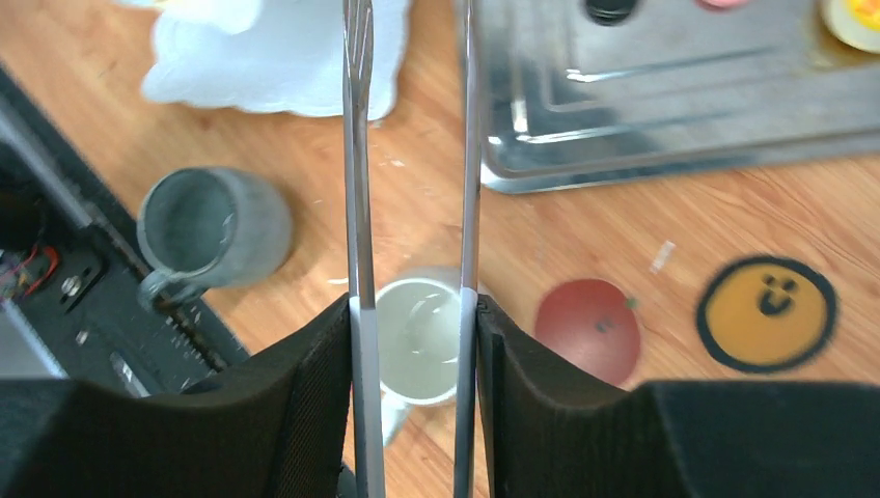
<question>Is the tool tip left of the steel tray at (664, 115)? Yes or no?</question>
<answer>Yes.</answer>
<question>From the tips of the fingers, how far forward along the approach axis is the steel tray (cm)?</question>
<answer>Roughly 21.3 centimetres.</answer>
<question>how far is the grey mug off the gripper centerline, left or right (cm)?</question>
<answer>Left by 18.9 centimetres.</answer>
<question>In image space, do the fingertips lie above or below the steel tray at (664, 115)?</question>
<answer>Below.</answer>
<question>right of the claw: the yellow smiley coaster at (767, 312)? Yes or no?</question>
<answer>Yes.</answer>
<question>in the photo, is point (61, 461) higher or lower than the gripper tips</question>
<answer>Lower.</answer>
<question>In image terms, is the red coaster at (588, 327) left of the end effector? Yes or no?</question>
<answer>No.</answer>
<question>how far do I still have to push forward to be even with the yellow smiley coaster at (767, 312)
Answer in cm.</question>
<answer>Roughly 8.5 centimetres.</answer>
